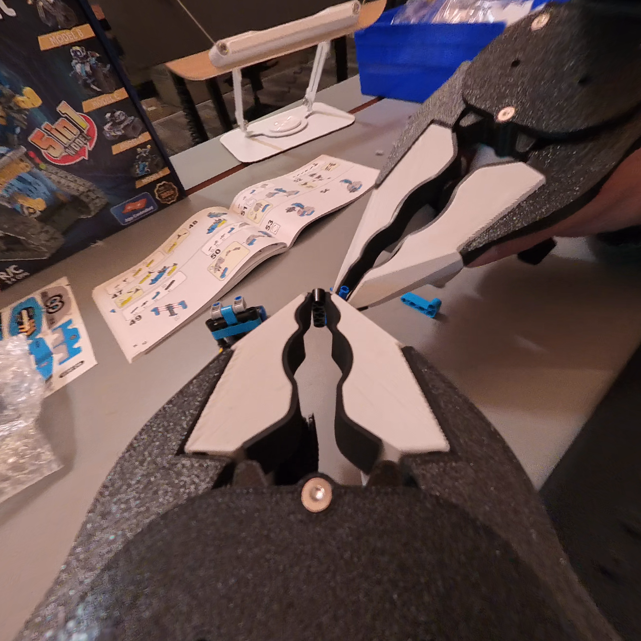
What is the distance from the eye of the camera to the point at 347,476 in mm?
162

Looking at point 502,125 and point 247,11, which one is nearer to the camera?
point 502,125

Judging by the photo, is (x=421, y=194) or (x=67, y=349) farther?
(x=67, y=349)

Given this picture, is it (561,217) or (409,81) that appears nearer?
(561,217)

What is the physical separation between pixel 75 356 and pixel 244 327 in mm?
176

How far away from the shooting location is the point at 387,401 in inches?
2.95

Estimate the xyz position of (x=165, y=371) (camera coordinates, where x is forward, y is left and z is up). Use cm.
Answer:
(22.6, 13.0, -4.3)

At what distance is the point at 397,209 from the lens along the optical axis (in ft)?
0.451

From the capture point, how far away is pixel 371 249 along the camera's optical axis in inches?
5.75

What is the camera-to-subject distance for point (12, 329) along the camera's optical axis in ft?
0.930

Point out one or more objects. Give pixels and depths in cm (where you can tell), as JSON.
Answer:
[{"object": "blue pin", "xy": [344, 290]}, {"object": "blue angled beam", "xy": [422, 303], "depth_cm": 22.0}, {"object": "white desk lamp", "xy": [288, 132], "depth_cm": 47.8}, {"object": "blue bin", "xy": [415, 59], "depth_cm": 44.6}]

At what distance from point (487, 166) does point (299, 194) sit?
0.265 metres

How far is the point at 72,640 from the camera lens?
0.036 m

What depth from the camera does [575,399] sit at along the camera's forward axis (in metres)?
0.168

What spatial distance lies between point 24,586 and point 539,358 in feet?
1.131

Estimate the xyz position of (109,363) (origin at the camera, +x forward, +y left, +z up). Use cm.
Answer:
(24.0, 18.8, -3.8)

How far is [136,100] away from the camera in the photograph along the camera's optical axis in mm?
304

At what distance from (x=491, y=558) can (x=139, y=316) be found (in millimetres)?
304
